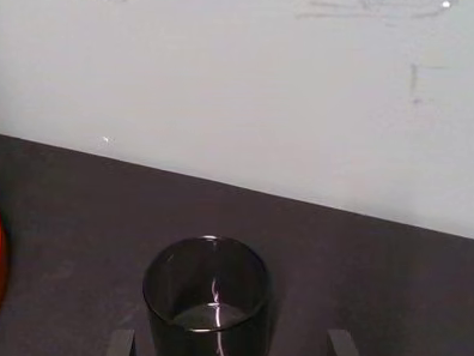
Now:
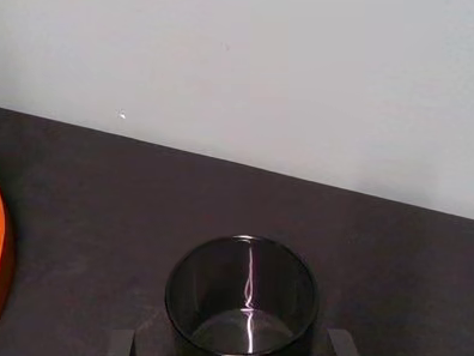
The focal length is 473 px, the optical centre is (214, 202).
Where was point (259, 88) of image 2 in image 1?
[226, 113]
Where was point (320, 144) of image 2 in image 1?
[281, 162]
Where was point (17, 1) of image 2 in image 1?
[11, 37]
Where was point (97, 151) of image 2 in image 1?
[82, 171]
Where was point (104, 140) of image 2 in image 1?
[89, 161]
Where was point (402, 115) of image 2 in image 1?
[349, 136]
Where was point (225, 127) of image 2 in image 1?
[198, 148]
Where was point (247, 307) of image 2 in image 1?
[215, 302]
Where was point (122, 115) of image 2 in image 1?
[105, 138]
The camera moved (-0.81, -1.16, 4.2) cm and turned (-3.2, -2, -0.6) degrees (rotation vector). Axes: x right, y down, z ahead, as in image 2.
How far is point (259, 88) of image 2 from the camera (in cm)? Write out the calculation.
Match in image 1: (226, 113)
Lens distortion: small
With the camera's turn undone = (226, 113) rotated by (3.2, 2, 0.6) degrees = (244, 85)
Parallax in x = 244 − 259 = -15 px
Pixels from centre = 244 − 214 = 30 px
Depth = (focal length × move right − pixels from centre × move ahead) / parallax = (473 × (-0.81) − 30 × 4.2) / (-15) = (-383.13 − 126) / (-15) = -509.13 / (-15) = 33.9 cm
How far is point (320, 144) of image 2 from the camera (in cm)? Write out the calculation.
Match in image 1: (281, 162)
Lens distortion: small
With the camera's turn undone = (281, 162) rotated by (3.2, 2, 0.6) degrees = (299, 136)
Parallax in x = 299 − 320 = -21 px
Pixels from centre = 299 − 214 = 85 px
Depth = (focal length × move right − pixels from centre × move ahead) / parallax = (473 × (-0.81) − 85 × 4.2) / (-21) = (-383.13 − 357) / (-21) = -740.13 / (-21) = 35.2 cm
